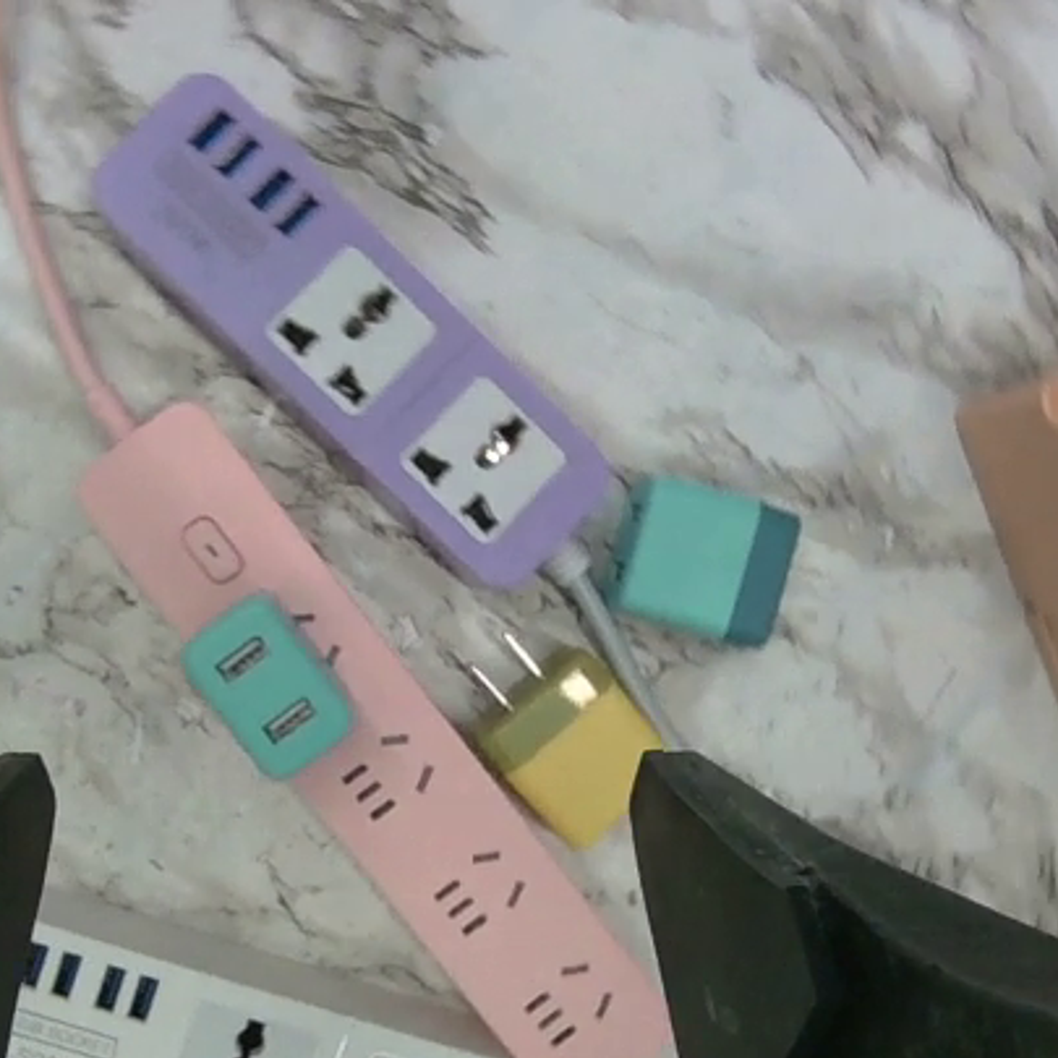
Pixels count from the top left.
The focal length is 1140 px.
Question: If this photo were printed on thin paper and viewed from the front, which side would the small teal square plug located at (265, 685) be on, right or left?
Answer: left

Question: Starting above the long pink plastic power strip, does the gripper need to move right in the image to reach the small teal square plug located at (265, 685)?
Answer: no

